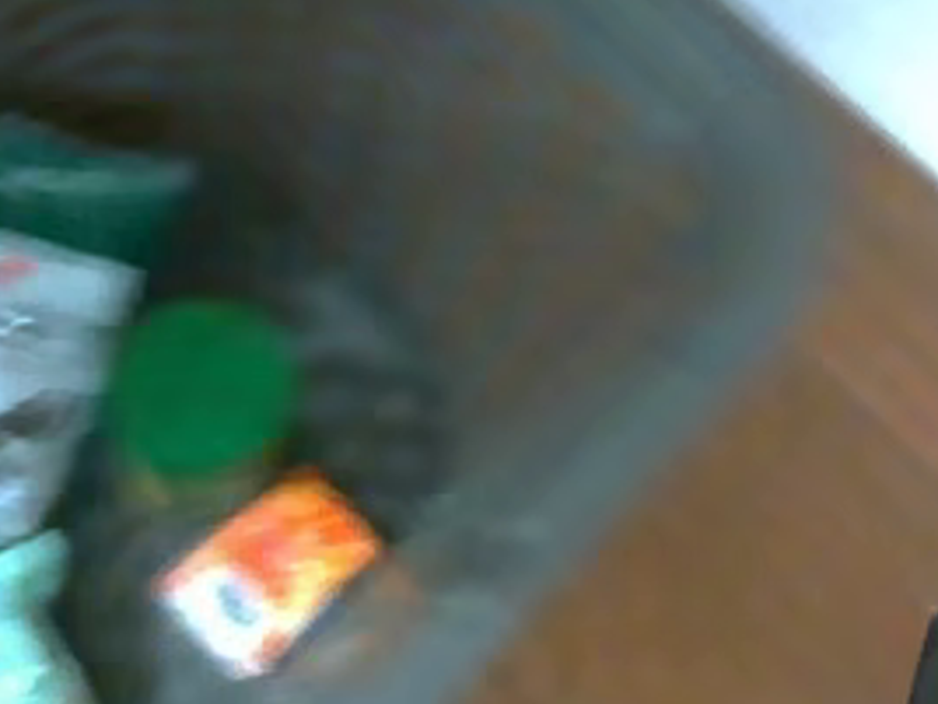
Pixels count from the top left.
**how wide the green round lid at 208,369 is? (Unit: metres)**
0.068m

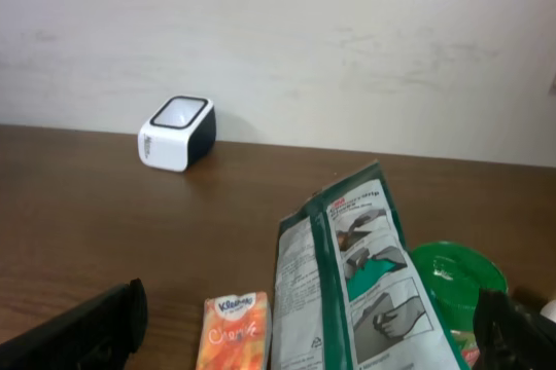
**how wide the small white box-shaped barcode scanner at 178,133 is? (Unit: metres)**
0.122m

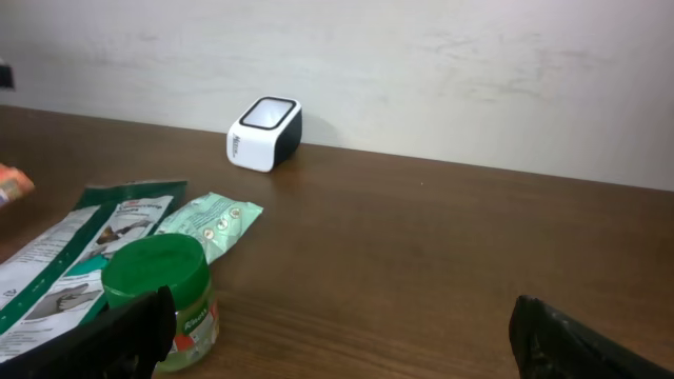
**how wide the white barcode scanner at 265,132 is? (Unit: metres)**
0.125m

